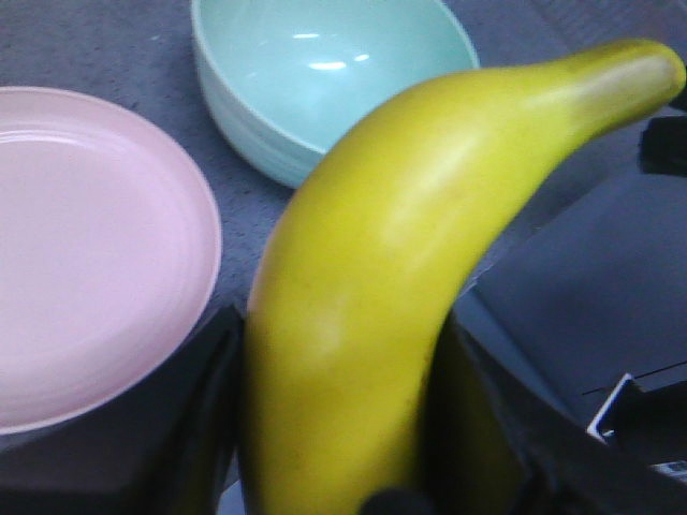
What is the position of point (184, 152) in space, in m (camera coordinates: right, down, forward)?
(-0.103, -0.052, 0.339)

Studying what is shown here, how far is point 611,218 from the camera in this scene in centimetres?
103.9

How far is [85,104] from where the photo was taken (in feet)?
1.088

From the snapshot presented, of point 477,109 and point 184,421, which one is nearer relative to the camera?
point 184,421

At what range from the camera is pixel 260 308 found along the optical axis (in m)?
0.103

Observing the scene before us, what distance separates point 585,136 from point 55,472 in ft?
0.351

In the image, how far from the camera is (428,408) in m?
0.109

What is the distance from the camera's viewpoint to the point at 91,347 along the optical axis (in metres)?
0.284

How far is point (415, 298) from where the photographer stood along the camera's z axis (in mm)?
96

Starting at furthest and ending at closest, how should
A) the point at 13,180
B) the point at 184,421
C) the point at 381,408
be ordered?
the point at 13,180, the point at 381,408, the point at 184,421

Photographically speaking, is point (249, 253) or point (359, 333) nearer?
point (359, 333)

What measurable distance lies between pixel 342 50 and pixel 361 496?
15.39 inches

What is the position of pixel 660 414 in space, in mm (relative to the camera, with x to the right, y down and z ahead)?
(286, 164, 479)

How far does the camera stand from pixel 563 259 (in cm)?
117.3

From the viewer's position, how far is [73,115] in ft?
1.092

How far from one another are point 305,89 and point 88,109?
0.541 ft

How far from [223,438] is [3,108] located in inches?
11.95

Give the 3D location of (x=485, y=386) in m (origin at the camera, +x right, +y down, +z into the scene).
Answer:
(0.023, 0.025, 0.087)

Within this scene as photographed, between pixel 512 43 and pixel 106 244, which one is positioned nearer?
pixel 106 244

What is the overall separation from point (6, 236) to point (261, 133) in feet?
0.505

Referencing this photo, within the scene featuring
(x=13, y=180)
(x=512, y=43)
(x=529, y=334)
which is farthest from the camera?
(x=529, y=334)

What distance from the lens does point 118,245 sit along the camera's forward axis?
318 mm

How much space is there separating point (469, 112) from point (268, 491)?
8.0 cm
